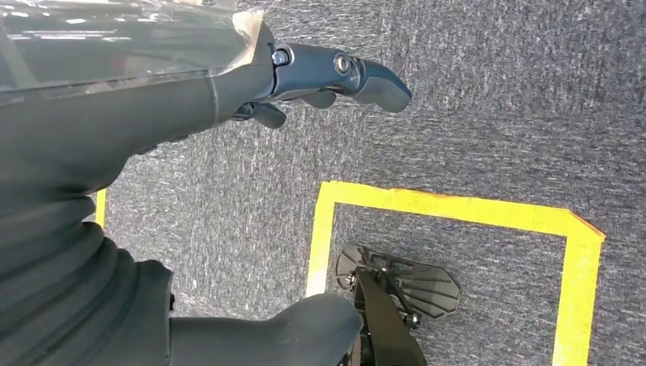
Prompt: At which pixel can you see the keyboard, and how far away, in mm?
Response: no keyboard in this image

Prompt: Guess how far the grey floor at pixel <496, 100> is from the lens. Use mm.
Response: 487

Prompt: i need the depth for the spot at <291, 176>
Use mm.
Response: 616

